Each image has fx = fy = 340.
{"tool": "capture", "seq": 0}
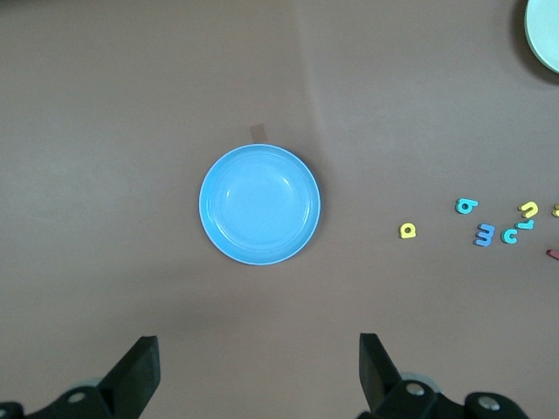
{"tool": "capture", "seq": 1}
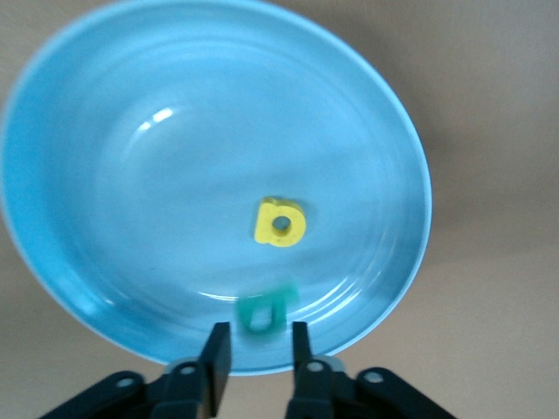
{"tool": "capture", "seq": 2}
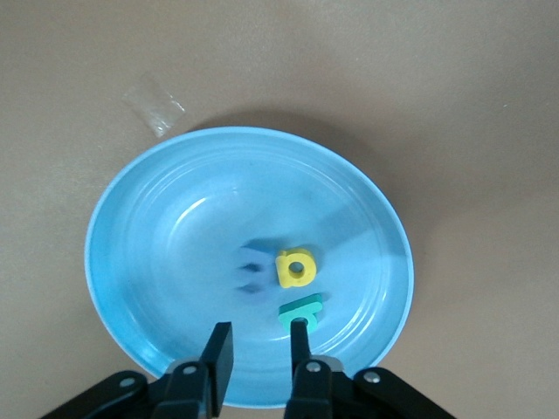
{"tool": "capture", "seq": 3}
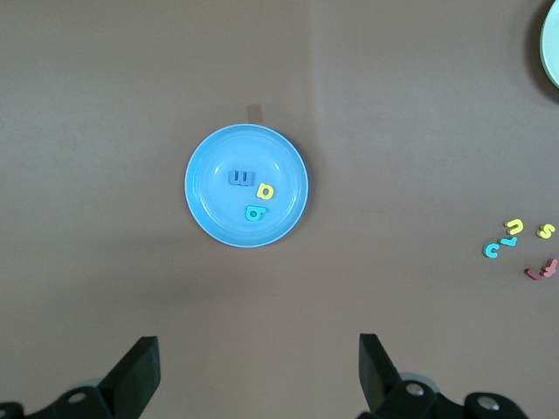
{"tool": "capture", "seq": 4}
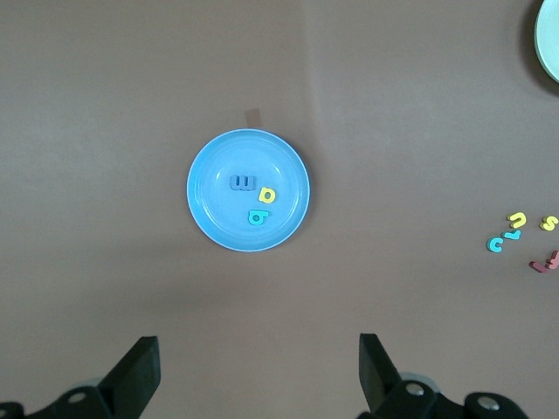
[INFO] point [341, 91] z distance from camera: 54.7 cm
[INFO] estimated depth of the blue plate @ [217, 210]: 56.4 cm
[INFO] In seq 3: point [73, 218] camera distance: 57.3 cm
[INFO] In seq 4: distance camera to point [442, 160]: 55.9 cm
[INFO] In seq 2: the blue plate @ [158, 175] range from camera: 19.2 cm
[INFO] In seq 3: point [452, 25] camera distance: 53.0 cm
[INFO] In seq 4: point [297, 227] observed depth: 54.9 cm
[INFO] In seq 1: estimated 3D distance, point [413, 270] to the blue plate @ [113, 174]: 15.4 cm
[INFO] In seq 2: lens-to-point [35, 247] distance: 22.8 cm
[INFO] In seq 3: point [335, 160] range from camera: 55.8 cm
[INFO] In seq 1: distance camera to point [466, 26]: 13.8 cm
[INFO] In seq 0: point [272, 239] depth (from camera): 57.3 cm
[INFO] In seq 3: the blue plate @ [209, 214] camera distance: 56.1 cm
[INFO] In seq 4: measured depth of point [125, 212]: 57.2 cm
